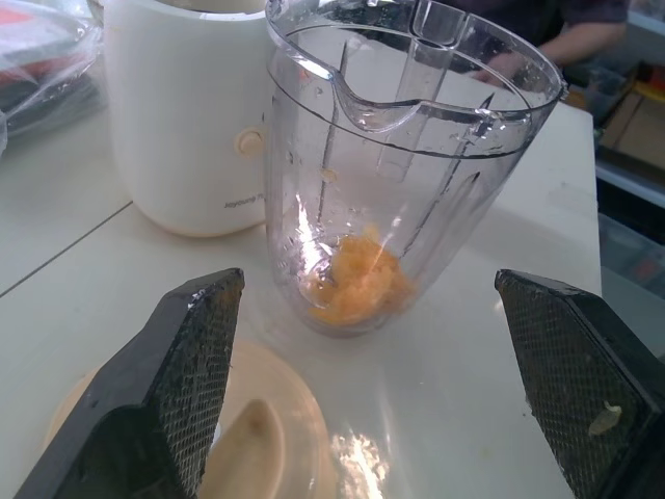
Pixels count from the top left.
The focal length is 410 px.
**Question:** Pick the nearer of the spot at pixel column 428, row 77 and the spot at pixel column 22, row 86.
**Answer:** the spot at pixel column 428, row 77

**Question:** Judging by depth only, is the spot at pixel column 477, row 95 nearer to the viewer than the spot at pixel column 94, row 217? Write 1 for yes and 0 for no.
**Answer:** 1

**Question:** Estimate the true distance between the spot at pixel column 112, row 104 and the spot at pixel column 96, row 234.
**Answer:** Roughly 3.8 inches in a straight line.

